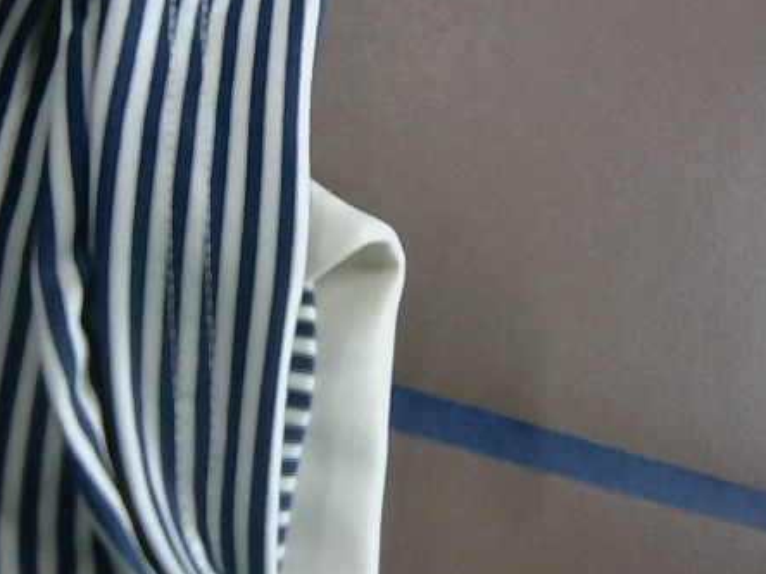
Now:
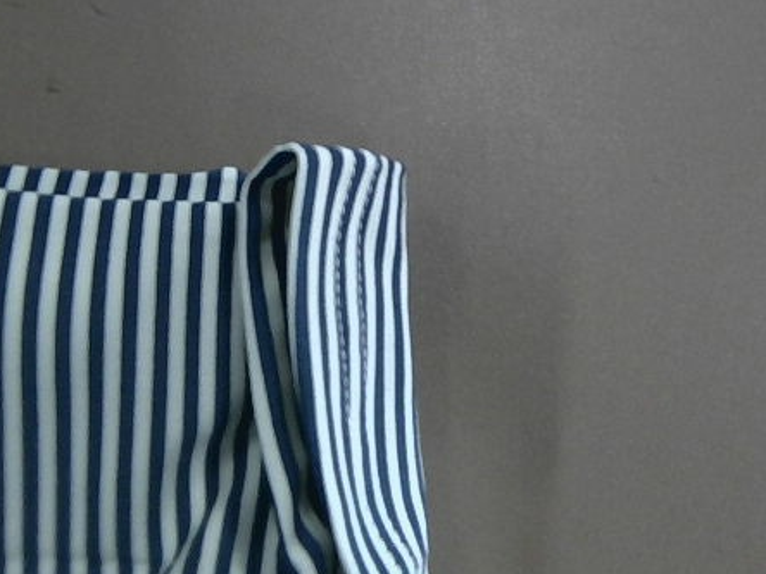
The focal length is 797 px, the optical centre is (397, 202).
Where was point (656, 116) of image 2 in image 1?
out of view
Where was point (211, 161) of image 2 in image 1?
out of view
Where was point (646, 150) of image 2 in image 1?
out of view
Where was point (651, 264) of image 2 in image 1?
out of view
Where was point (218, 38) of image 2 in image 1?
out of view
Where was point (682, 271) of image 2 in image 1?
out of view
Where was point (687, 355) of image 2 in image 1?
out of view
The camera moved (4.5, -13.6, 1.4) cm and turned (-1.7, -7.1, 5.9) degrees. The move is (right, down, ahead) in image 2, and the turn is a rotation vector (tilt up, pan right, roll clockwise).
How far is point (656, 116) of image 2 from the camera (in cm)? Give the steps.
In image 1: out of view, so can't triangulate
Estimated depth: about 21.6 cm
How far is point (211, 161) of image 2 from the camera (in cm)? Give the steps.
In image 1: out of view, so can't triangulate
Estimated depth: about 18.6 cm
